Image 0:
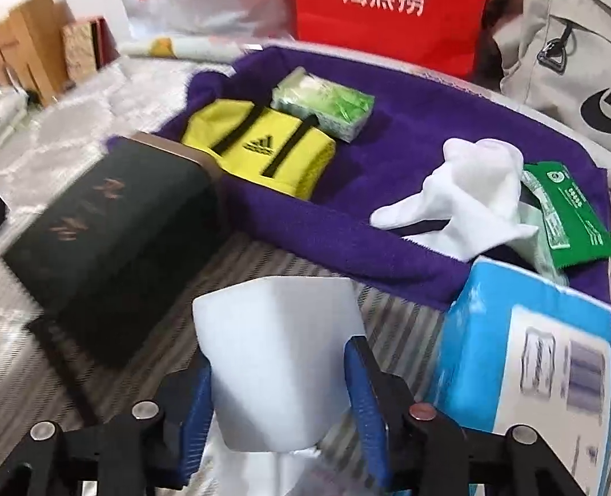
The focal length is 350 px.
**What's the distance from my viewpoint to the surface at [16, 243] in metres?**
0.145m

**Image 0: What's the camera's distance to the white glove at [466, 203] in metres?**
0.160m

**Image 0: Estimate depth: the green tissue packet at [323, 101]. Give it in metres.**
0.267m

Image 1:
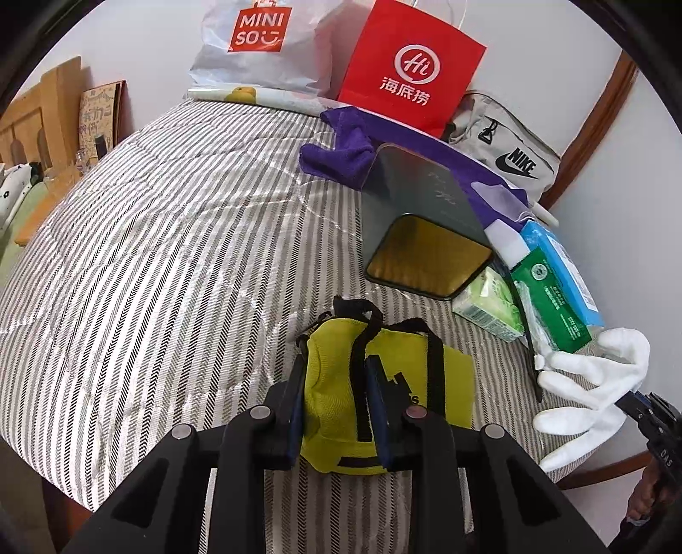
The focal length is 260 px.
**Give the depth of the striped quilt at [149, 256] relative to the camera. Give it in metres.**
0.139m

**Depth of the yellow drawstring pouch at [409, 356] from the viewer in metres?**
0.128m

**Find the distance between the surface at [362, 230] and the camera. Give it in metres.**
0.205m

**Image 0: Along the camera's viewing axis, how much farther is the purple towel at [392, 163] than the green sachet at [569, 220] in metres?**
0.067m

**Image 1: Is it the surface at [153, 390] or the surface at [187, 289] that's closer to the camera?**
the surface at [153, 390]

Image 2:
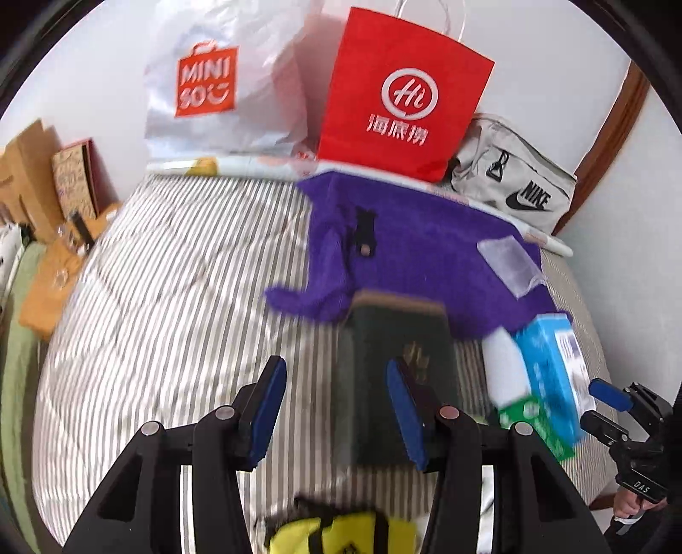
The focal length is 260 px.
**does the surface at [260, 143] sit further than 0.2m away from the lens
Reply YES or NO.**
YES

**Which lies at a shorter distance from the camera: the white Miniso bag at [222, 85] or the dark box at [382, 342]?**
the dark box

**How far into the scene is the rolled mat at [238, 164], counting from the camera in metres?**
0.304m

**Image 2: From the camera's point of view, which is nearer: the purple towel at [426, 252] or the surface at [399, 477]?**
the surface at [399, 477]

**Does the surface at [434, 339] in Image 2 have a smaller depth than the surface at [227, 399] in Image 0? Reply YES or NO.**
NO

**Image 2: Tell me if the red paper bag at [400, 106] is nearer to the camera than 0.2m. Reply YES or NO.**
NO

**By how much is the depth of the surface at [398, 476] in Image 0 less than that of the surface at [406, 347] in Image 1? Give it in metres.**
0.067m

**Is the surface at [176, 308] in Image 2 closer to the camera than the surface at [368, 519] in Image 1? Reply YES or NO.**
NO

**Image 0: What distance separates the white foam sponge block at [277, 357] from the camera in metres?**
0.096m

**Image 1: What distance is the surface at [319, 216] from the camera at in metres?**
0.210m

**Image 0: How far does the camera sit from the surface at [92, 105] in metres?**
0.356m

